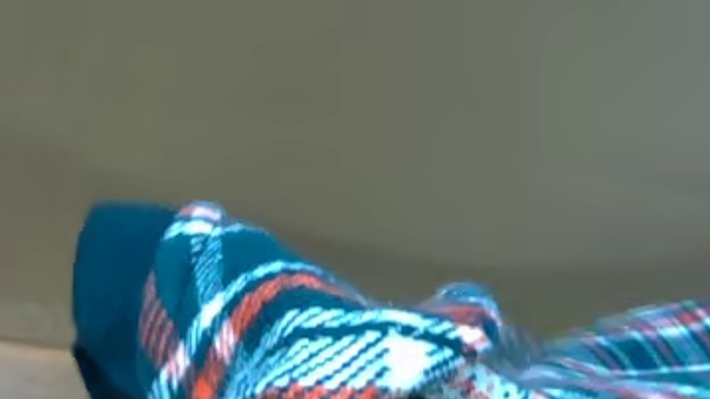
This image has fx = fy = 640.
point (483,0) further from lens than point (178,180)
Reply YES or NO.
NO.

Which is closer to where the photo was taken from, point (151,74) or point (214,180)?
Point (151,74).

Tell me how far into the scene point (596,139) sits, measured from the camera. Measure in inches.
12.7 inches.

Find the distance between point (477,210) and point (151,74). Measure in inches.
7.6 inches.

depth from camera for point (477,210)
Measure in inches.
14.5 inches.

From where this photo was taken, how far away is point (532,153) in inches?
13.0 inches.

